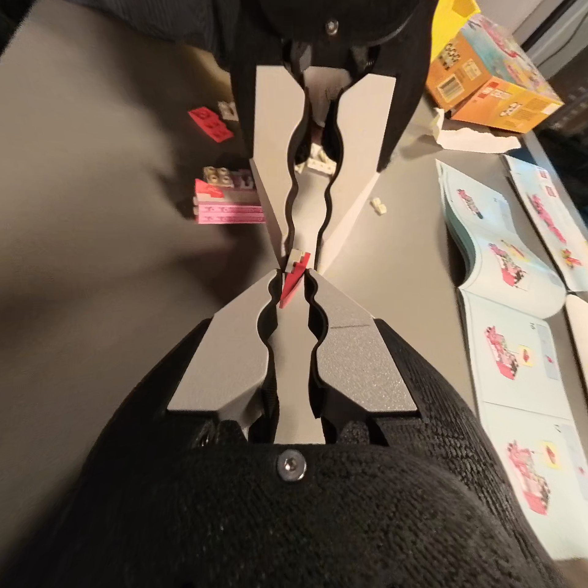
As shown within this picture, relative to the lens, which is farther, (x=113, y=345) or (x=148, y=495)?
(x=113, y=345)

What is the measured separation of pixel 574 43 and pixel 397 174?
12.144ft

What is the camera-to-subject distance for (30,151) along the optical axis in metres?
0.144

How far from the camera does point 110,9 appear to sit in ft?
0.654

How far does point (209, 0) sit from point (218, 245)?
0.197 m

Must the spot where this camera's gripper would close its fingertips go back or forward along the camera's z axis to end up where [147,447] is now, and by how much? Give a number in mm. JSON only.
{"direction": "back", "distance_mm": 96}

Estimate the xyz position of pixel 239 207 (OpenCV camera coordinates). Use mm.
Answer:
(-34, -54, 156)

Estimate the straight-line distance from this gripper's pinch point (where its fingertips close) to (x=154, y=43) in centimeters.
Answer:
24.1

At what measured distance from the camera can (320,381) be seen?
0.235 ft

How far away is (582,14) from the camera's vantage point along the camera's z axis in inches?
79.49

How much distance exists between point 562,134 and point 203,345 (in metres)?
4.371

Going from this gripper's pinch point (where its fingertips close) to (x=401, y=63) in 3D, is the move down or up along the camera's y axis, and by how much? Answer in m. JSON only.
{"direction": "up", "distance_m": 0.092}

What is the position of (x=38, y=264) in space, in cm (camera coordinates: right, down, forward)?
(-13.1, -1.5, 12.6)

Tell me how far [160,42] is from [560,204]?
0.602 metres

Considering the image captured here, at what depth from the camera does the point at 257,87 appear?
12.0cm

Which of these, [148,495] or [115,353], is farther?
[115,353]

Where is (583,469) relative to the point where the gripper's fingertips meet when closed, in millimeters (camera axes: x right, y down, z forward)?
(252, 166, 61)

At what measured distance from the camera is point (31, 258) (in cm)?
12.6

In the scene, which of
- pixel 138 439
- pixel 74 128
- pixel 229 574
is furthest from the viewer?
pixel 74 128

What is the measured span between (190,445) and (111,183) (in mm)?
170

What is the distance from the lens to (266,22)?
114mm

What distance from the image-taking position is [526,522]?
46 millimetres

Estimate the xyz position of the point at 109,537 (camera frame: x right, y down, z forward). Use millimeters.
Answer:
(-31, 41, 41)

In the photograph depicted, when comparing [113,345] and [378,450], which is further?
[113,345]

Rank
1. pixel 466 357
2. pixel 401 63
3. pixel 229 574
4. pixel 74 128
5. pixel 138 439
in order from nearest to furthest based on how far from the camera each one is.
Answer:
pixel 229 574 → pixel 138 439 → pixel 401 63 → pixel 74 128 → pixel 466 357

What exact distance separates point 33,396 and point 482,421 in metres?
0.280

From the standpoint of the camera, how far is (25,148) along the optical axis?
144mm
